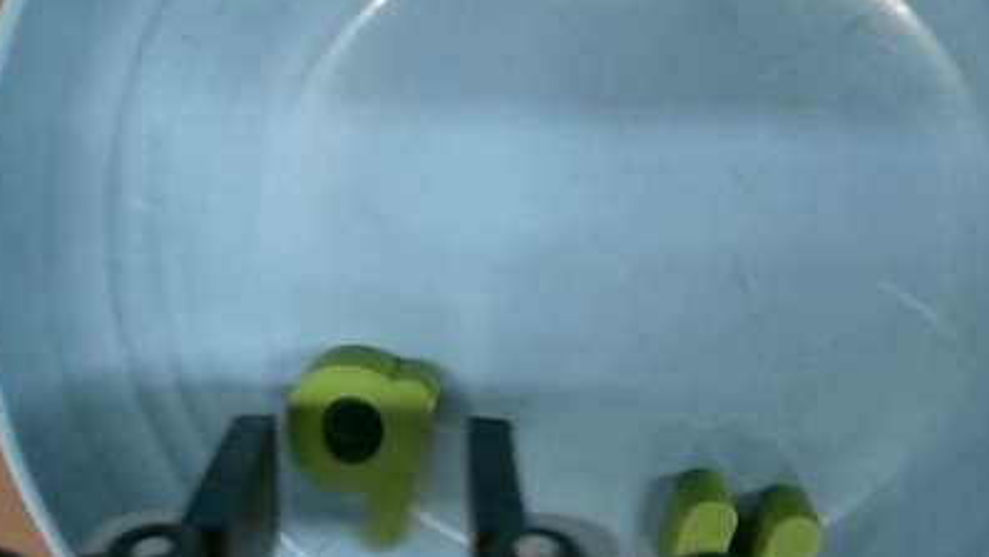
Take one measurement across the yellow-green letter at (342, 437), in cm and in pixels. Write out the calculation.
Real size ~ 2.3 cm
Edges: (289, 424), (424, 458)
Size in the image = sqrt((424 - 289)**2 + (458 - 424)**2) = 139 px
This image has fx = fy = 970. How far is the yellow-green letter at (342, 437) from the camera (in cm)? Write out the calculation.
Distance = focal length * real size / size in the image = 970 * 2.3 / 139 = 16.1 cm
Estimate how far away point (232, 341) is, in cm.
16.5
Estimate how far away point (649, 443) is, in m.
0.16
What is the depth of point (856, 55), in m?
0.14
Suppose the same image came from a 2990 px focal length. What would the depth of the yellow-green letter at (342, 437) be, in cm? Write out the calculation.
Distance = focal length * real size / size in the image = 2990 * 2.3 / 139 = 49.5 cm
